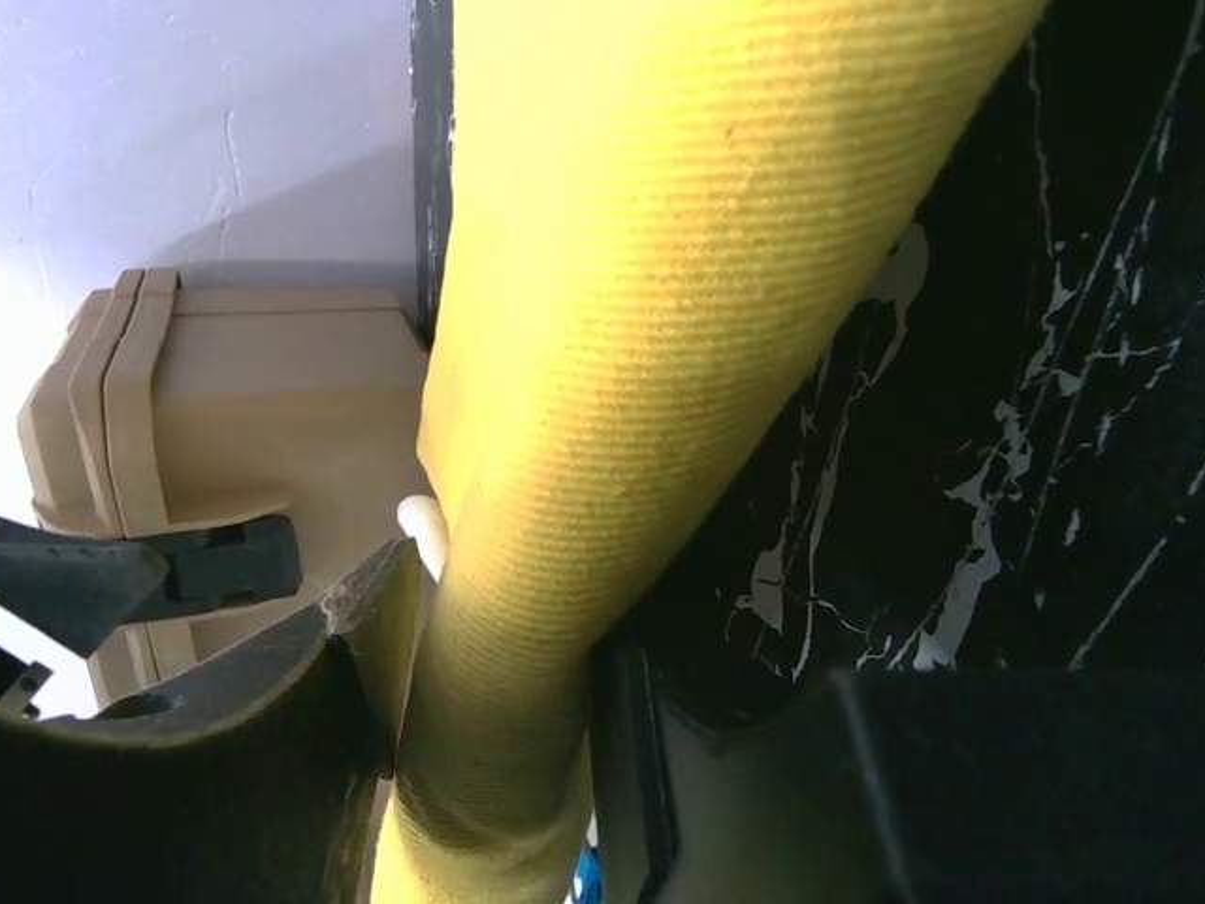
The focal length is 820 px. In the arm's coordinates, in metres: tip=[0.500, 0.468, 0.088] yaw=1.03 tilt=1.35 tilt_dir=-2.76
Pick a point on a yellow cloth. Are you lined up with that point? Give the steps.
Yellow cloth: at (703, 140)
Going straight down, the gripper lands at: (800, 524)
Gap right in the image ≈ 0.065 m (measured in the arm's xy plane; from this camera angle, the point appears left of the landing spot)
Gap up in the image ≈ 0.064 m
Image right, in the arm's axes = (cos(yaw), sin(yaw)) = (cos(1.03), sin(1.03)) = (0.515, 0.857)
Image up, in the arm's axes = (-sin(yaw), cos(yaw)) = (-0.857, 0.515)
Move = gap right × image right + gap up × image up = 0.065 × (0.515, 0.857) + 0.064 × (-0.857, 0.515) = (-0.021, 0.089) m
Target = tip + move = (0.500, 0.468) + (-0.021, 0.089) = (0.479, 0.557) m
Length of the move = √((-0.021)² + 0.089²) = 0.091 m
Lined up (within 0.02 m)? 0.091 ≥ 0.02, so no
